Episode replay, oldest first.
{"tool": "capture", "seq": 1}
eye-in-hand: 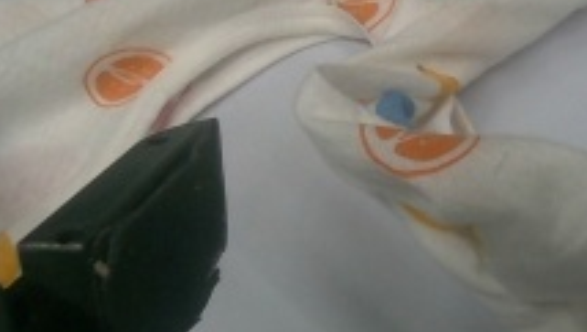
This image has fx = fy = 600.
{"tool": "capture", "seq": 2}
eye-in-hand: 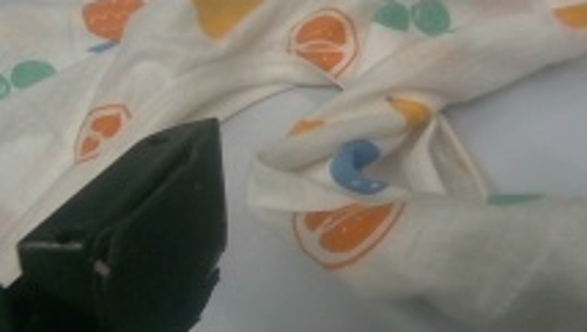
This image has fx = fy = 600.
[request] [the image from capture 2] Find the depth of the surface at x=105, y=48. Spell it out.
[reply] Two hundred fifty-one millimetres
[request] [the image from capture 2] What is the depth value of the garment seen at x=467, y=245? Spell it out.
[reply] One hundred forty-one millimetres
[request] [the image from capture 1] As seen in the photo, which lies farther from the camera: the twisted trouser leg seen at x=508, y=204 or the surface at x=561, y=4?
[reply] The surface at x=561, y=4
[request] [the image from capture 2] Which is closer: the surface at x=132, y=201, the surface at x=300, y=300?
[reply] The surface at x=132, y=201
